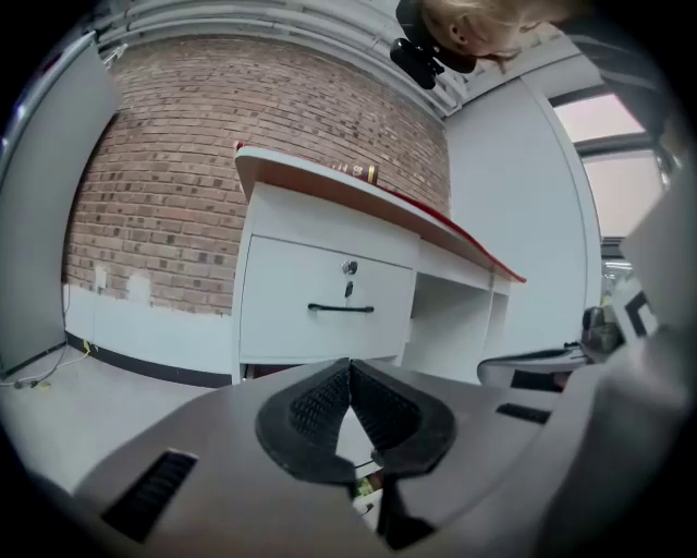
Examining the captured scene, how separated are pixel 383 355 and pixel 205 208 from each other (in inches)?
35.58

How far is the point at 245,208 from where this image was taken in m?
0.661

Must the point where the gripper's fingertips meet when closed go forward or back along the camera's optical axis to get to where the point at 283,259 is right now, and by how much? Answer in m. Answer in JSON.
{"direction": "forward", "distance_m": 0.112}

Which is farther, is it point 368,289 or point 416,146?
point 416,146

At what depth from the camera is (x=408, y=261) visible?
322mm

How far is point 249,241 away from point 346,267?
5.80 inches

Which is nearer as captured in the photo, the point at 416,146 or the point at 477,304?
the point at 477,304

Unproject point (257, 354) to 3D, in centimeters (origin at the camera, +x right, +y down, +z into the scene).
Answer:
(-13.1, 11.1, 21.0)

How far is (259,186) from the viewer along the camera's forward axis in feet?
0.658

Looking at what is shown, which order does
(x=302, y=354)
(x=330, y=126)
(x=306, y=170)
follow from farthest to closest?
(x=330, y=126) → (x=302, y=354) → (x=306, y=170)

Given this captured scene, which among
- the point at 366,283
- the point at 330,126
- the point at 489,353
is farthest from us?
the point at 330,126

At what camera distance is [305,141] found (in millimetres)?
748

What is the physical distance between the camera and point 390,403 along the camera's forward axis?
0.224 feet

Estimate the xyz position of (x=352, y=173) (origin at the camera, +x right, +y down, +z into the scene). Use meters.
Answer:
(0.008, -0.152, 0.215)

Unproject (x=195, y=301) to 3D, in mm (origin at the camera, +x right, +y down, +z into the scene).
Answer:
(-684, 103, 584)

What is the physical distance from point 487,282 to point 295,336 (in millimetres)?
724

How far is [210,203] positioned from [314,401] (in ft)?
2.946

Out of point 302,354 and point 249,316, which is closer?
point 249,316

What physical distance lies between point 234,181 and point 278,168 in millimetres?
721

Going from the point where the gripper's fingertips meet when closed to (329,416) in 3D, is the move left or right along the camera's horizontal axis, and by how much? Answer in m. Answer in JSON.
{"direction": "left", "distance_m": 0.018}

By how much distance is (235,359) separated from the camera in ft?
0.645

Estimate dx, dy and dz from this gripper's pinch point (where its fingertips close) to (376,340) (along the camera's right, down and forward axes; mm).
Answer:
(47, 64, 188)

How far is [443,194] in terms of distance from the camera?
1285 mm

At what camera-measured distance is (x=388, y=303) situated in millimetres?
305

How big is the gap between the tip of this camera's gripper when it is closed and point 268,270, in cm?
16.9

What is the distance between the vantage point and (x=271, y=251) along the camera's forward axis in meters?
0.215

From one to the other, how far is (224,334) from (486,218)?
189.5 cm
